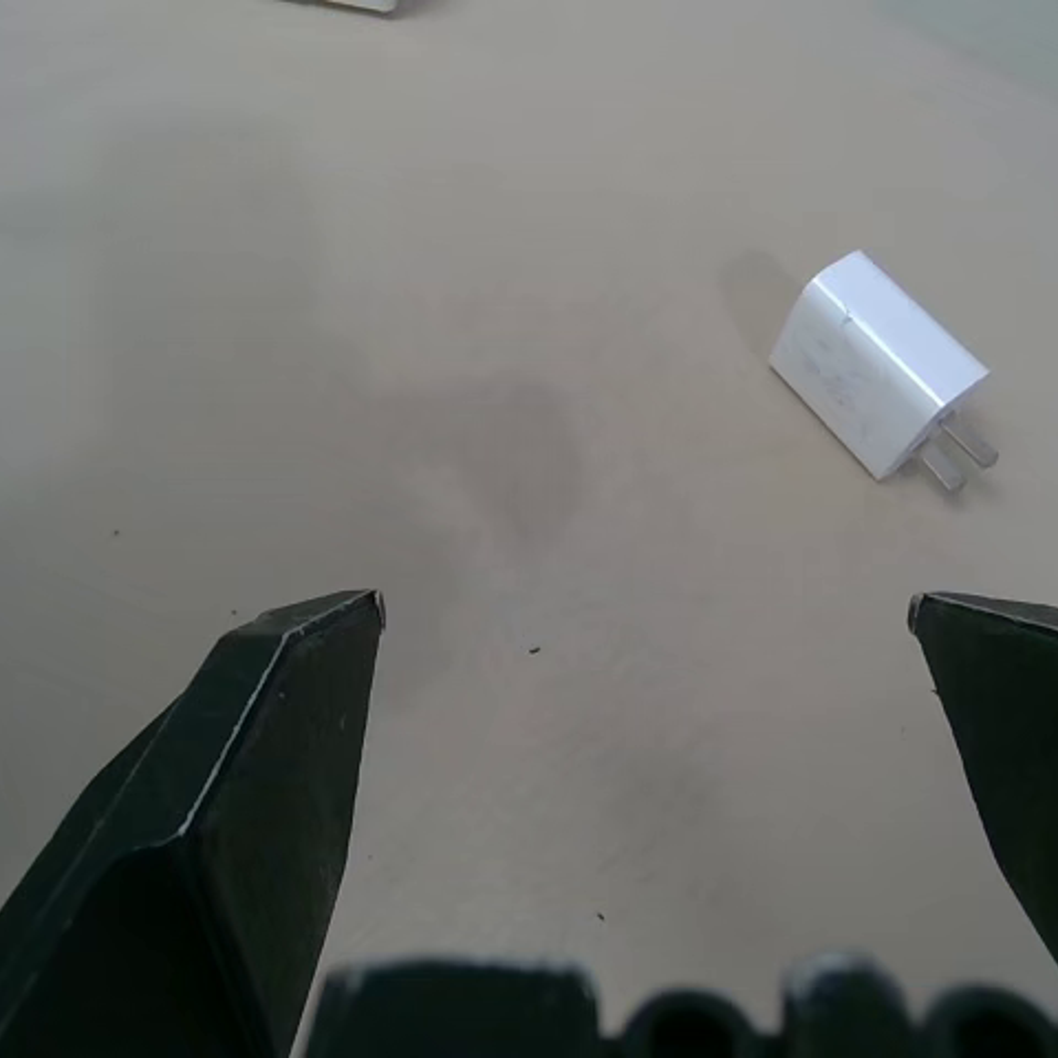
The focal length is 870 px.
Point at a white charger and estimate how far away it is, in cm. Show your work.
Location: (862, 353)
Endpoints: (838, 436), (944, 330)
Apparent size = √((944 - 838)² + (436 - 330)²) = 150 px
Physical size ≈ 3.7 cm
Distance = focal length × physical size / apparent size = 870 × 3.7 / 150 = 21.5 cm
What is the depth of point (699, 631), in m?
0.207
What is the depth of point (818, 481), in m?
0.231
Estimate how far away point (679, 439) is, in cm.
23.1
